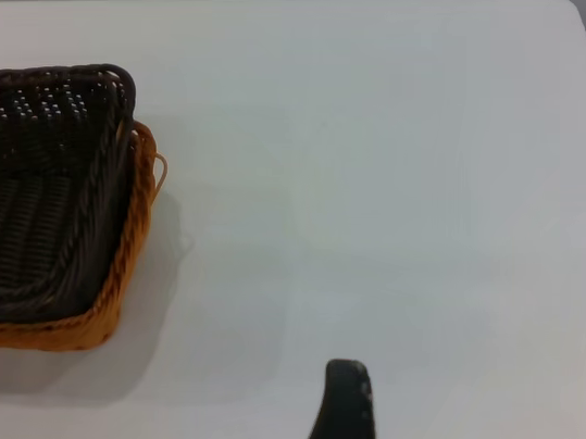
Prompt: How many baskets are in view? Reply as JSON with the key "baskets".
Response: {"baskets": 2}

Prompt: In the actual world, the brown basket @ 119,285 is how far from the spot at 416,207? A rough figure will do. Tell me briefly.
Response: Just about 26 cm.

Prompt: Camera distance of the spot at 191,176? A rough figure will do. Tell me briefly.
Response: Roughly 60 cm.

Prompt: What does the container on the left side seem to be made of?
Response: Woven wicker or a similar material

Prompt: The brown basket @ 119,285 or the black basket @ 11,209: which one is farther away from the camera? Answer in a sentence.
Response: The black basket is deeper.

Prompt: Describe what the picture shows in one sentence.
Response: A black woven basket sits against an orange-brown one at the left of a mostly bare white surface, with a dark gripper tip at the bottom edge.

